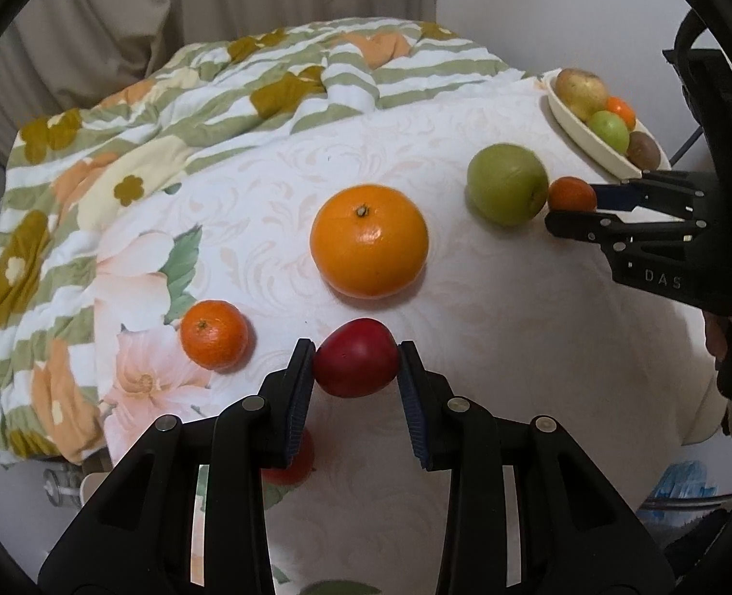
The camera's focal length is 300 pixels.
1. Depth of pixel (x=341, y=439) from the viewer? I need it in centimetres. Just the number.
13.4
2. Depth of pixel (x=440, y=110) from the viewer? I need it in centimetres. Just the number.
23.4
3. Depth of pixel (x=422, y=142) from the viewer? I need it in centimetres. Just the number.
21.3
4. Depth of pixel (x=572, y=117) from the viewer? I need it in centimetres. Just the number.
19.9
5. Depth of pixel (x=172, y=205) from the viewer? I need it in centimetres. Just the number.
18.7
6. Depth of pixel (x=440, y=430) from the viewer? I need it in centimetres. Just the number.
7.5
